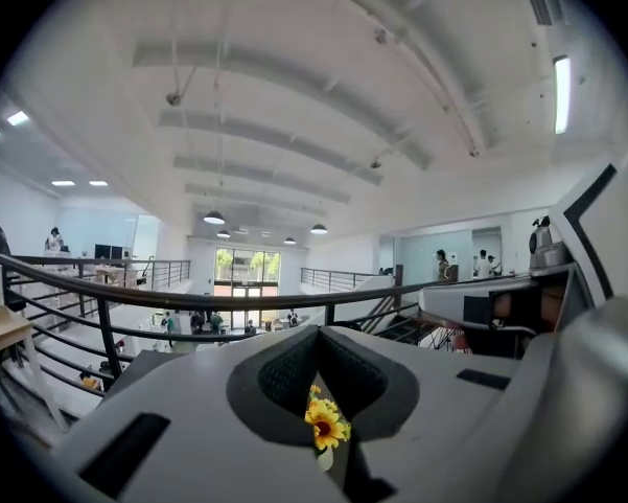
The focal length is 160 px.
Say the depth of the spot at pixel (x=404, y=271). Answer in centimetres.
340.9cm
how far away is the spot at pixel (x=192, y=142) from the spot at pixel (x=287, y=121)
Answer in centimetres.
199.4cm
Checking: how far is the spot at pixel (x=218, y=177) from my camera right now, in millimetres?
3340mm
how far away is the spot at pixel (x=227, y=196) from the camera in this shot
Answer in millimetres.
3884mm
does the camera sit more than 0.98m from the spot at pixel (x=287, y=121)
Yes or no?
yes
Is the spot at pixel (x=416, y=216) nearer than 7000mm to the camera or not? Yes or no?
yes
